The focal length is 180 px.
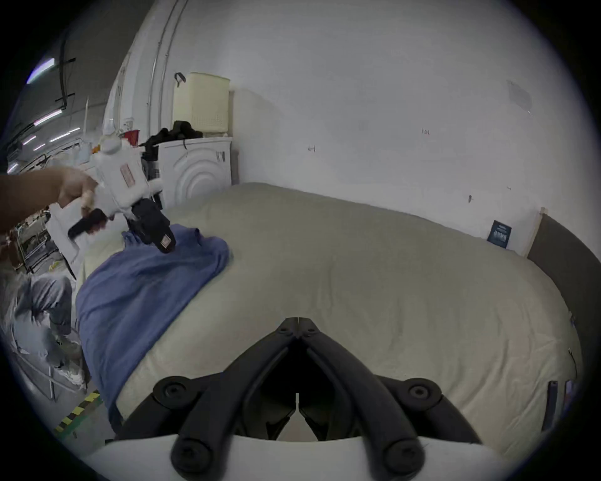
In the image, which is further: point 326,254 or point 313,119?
point 313,119

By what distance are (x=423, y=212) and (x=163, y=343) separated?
1.15 m

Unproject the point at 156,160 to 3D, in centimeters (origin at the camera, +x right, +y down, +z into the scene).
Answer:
(-77.6, -43.0, 68.3)

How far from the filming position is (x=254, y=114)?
1058 mm

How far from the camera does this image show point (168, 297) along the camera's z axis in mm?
271

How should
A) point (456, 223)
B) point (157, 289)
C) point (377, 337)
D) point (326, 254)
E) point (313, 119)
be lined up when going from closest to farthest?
point (377, 337) → point (157, 289) → point (326, 254) → point (456, 223) → point (313, 119)

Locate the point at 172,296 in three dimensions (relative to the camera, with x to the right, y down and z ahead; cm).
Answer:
(-24.6, 10.6, 27.6)

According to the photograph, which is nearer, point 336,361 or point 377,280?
point 336,361

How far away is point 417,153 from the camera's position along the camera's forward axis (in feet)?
2.41

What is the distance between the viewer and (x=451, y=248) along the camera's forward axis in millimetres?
516

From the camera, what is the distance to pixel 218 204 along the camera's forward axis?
2.455ft

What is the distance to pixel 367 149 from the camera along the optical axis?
0.85 m

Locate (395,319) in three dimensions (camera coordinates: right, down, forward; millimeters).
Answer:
(167, 138, 264)

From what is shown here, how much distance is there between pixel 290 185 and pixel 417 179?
0.80m

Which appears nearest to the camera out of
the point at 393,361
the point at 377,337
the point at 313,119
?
the point at 393,361

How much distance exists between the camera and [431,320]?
0.25 meters

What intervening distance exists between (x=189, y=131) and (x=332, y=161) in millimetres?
887

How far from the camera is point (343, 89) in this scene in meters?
0.75

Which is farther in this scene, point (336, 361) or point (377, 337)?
point (377, 337)

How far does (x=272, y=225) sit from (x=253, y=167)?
899 mm

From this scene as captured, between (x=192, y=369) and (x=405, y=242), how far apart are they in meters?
0.63

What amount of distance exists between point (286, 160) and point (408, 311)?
1.11 m

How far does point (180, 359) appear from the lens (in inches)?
7.00
